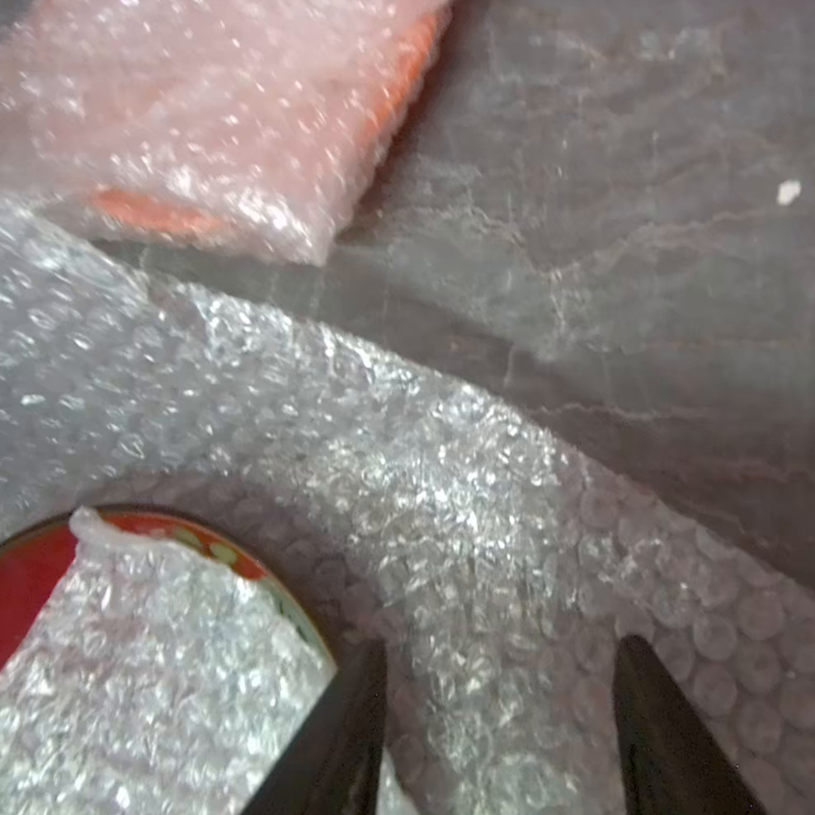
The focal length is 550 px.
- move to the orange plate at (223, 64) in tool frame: Left by 7.9 cm, up by 8.8 cm, forward by 11.5 cm
